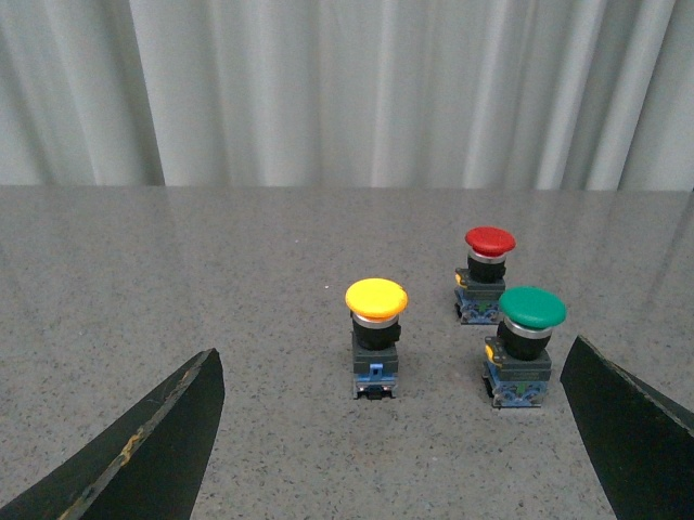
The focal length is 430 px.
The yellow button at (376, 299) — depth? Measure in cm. 27.0 cm, roughly.
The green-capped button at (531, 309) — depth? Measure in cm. 25.9 cm, roughly.
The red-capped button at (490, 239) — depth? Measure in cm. 33.9 cm, roughly.
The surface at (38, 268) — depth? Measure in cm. 45.9 cm, roughly.
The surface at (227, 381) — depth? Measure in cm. 31.1 cm, roughly.
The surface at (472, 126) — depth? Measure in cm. 63.7 cm, roughly.
